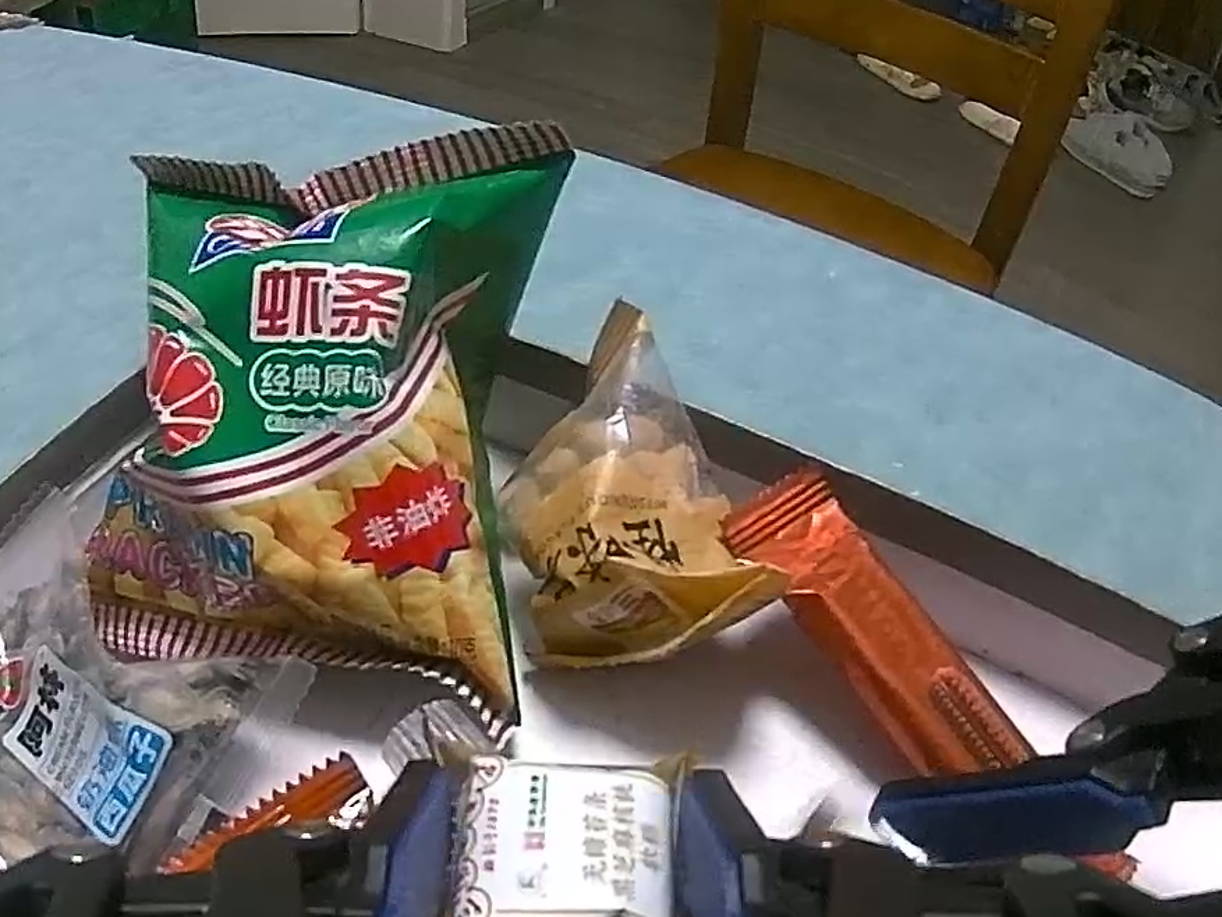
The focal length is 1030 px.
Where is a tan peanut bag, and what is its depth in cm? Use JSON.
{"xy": [629, 534], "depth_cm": 21.3}
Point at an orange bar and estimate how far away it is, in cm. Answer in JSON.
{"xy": [879, 632], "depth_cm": 21.4}
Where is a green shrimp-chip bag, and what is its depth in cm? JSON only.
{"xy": [336, 422], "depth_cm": 20.1}
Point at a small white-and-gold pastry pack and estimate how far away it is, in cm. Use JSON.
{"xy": [573, 854], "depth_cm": 12.2}
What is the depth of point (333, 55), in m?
2.438
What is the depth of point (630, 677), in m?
0.234
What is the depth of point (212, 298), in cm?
20.7
